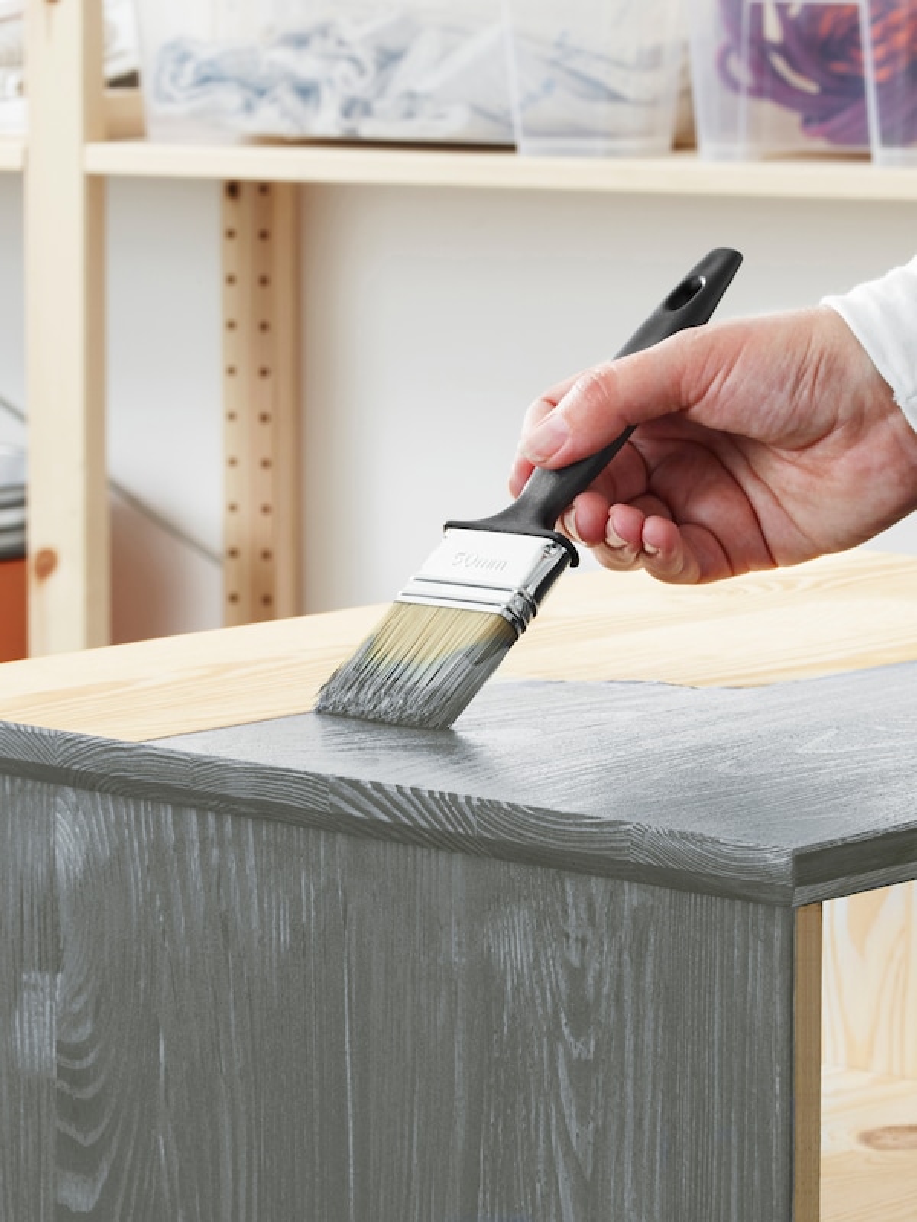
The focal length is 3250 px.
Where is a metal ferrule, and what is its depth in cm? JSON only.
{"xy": [489, 573], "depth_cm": 105.5}
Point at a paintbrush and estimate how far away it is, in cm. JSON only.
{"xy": [489, 570], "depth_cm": 105.5}
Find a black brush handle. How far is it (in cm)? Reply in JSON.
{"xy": [584, 471], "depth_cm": 109.6}
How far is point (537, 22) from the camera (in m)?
1.597
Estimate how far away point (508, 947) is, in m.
0.925
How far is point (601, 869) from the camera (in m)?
0.904
